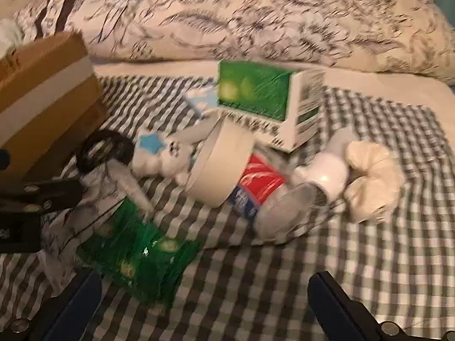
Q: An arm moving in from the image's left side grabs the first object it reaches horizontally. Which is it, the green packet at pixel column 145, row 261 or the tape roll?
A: The green packet.
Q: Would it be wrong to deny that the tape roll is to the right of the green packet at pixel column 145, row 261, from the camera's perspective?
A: Yes.
